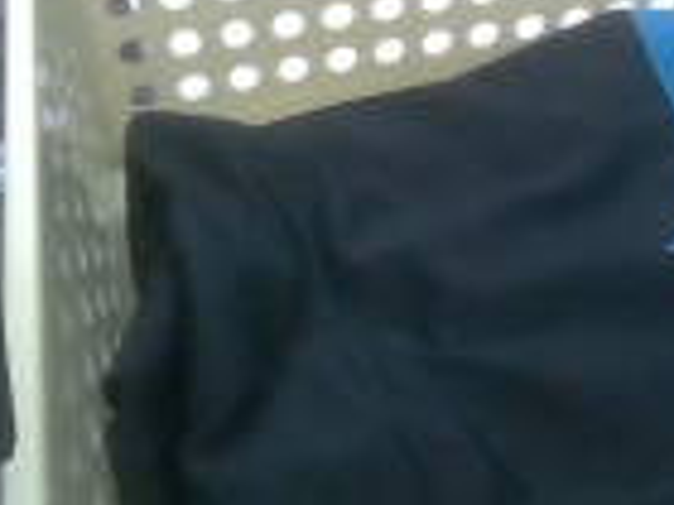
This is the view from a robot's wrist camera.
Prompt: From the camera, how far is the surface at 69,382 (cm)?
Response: approximately 18.3 centimeters

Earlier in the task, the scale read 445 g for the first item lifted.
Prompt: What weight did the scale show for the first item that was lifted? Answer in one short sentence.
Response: The scale showed 445 g.

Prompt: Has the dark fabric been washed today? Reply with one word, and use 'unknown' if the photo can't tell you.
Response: Unknown

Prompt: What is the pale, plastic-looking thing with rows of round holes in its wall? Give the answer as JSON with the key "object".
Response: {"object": "basket"}

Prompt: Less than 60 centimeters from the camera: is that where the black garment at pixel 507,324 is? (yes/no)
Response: yes

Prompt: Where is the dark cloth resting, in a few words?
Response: In the plastic basket

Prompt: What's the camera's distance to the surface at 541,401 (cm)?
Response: approximately 21.8 centimeters

